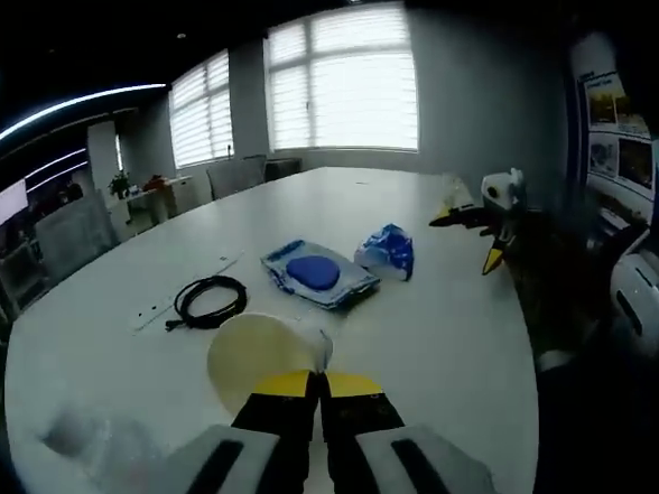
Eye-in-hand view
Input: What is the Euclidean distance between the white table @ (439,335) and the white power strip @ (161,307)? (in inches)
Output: about 18.0 in
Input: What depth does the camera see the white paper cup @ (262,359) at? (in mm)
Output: about 108 mm
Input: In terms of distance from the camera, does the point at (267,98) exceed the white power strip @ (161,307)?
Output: yes
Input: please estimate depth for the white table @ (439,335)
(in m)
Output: about 0.277 m
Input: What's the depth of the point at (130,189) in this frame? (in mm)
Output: about 2354 mm
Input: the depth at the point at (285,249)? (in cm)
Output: about 47.5 cm
